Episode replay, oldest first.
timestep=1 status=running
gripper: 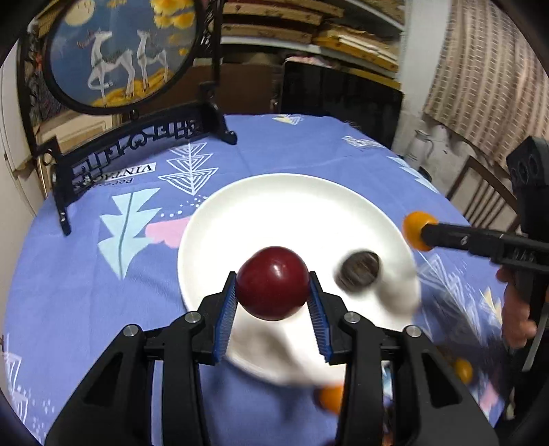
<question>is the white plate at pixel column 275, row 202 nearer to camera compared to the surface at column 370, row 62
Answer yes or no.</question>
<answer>yes</answer>
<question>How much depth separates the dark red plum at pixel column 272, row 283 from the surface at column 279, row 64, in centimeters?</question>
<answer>86.5</answer>
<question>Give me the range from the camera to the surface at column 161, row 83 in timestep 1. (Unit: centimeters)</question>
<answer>28.5</answer>
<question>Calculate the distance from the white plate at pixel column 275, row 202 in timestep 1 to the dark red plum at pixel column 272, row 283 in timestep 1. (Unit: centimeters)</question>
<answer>19.4</answer>
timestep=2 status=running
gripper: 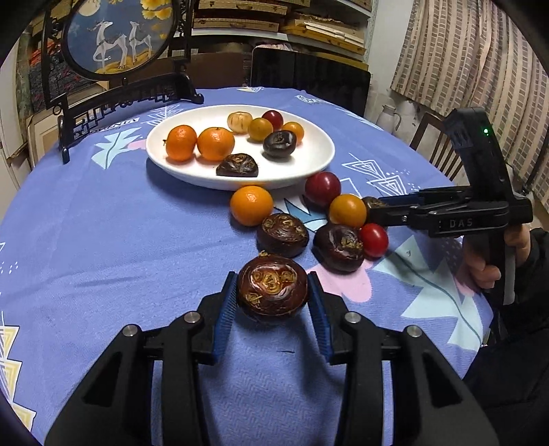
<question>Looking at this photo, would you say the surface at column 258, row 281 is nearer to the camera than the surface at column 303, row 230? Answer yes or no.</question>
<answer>yes</answer>
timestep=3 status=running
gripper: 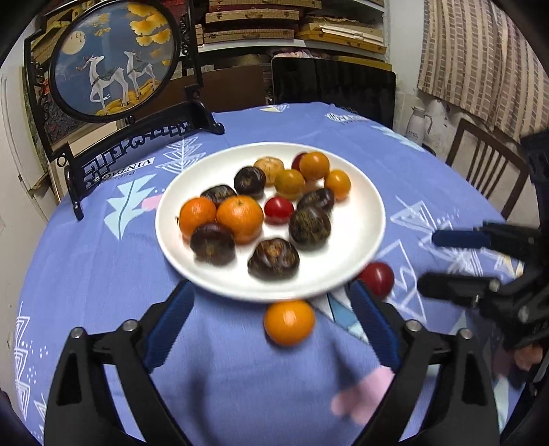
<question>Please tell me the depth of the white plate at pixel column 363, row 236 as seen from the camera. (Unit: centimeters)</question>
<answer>20.5</answer>
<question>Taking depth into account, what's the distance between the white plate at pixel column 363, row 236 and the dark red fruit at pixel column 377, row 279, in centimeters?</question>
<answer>6.4</answer>
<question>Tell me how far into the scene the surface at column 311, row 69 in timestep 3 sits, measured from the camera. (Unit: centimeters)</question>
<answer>97.3</answer>
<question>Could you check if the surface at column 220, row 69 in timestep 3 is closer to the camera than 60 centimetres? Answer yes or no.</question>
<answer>no</answer>
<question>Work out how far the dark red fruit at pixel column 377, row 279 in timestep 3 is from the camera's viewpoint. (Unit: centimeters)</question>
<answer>15.0</answer>
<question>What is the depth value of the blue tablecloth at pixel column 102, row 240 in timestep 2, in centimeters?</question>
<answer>15.3</answer>
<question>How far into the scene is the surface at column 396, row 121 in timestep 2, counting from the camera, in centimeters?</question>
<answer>122.3</answer>
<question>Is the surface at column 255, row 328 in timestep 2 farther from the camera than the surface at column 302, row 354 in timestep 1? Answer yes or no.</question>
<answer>no</answer>
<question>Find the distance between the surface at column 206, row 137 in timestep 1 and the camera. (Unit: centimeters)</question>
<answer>45.5</answer>
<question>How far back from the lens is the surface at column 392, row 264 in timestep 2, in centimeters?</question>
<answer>17.5</answer>
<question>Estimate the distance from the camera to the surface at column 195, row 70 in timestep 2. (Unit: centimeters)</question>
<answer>92.8</answer>
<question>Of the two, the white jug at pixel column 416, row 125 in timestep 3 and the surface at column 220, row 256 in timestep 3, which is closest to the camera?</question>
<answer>surface at column 220, row 256 in timestep 3</answer>
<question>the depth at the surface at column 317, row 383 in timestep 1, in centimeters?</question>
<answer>11.7</answer>
